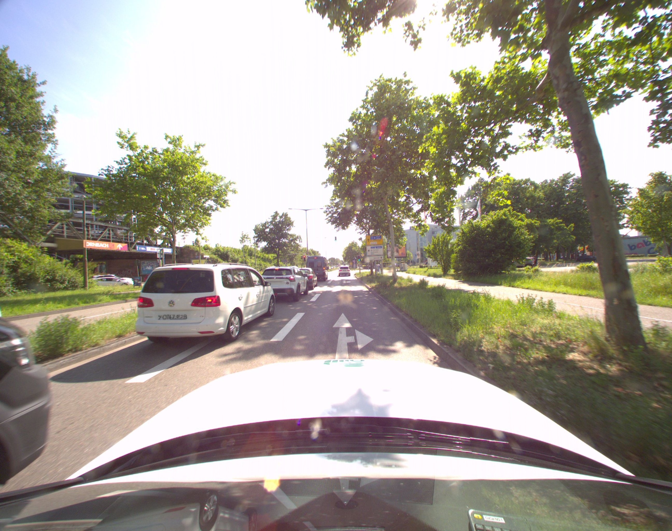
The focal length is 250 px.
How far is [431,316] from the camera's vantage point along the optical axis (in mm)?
5919

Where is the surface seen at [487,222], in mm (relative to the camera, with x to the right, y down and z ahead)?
(11825, -3338, 20222)

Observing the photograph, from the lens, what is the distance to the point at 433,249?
2890cm

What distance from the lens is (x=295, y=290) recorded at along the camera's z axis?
35.9ft

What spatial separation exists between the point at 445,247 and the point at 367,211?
376 inches

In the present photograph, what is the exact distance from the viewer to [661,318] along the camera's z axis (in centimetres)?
626

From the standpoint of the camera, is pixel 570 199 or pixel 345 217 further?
pixel 570 199

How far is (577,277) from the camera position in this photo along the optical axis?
1215cm

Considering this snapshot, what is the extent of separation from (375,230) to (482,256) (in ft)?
48.8

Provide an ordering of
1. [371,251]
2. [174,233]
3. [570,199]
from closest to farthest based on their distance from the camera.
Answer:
1. [174,233]
2. [371,251]
3. [570,199]

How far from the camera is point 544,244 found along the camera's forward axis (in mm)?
42940

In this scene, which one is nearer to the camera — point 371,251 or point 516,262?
point 516,262

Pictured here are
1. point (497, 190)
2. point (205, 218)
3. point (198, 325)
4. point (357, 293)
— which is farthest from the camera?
point (205, 218)

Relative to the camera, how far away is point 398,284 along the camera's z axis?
15476 millimetres

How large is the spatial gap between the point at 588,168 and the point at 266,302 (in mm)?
7253

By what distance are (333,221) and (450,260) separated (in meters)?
14.4

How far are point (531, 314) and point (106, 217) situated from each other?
1041 inches

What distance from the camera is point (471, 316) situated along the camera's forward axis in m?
5.54

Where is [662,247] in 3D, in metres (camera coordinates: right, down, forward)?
(19.25, -0.98, 15.02)

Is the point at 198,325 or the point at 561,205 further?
the point at 561,205

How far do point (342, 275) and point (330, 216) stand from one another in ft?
34.3

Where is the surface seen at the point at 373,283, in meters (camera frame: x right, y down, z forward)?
(2.41, 1.39, 18.47)

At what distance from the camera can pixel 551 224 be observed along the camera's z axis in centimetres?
4470
